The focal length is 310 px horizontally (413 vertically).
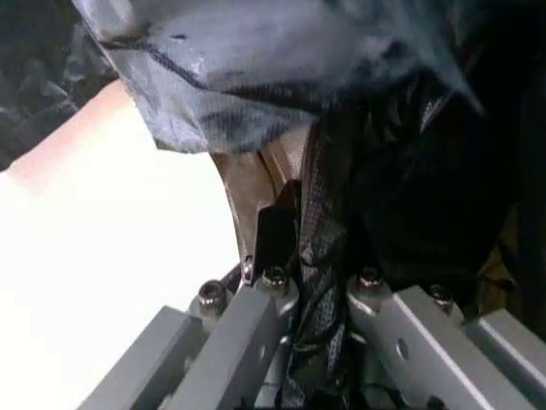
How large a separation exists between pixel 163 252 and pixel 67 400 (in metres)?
0.176

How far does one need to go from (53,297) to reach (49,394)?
0.345 feet

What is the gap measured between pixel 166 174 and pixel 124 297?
0.398 feet

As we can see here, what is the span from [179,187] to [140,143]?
57mm

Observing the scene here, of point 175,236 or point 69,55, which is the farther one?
point 175,236

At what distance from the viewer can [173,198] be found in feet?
1.147

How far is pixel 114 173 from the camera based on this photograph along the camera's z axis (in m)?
0.305

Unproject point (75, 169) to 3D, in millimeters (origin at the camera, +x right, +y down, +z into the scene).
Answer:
(-178, -24, 284)

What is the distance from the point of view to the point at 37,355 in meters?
0.331

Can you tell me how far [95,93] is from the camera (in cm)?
25.0

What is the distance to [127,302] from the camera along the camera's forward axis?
1.206 feet

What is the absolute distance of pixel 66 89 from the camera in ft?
0.761

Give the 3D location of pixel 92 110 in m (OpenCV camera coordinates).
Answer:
(-0.157, -0.061, 0.272)

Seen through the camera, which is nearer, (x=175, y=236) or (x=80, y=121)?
(x=80, y=121)

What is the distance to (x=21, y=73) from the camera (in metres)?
0.208

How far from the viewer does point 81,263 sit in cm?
32.0

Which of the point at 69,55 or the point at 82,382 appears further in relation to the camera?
the point at 82,382

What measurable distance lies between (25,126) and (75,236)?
111mm

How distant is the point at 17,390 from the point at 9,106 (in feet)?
0.826

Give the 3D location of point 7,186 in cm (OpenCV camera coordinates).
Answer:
(-22.0, -1.1, 26.0)

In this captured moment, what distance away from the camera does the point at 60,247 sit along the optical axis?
30.2 centimetres
